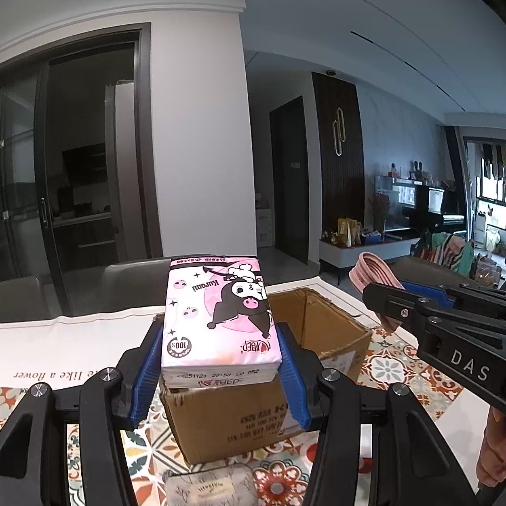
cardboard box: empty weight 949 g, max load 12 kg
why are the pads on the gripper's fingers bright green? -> they're blue, not green
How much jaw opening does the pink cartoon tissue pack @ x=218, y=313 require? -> Around 48 millimetres.
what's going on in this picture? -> a black gripper with blue pads is holding a pink kuromi packet over a table with an open cardboard box on it, in a home with a sliding door and a living area behind.
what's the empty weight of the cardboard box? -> 949 g
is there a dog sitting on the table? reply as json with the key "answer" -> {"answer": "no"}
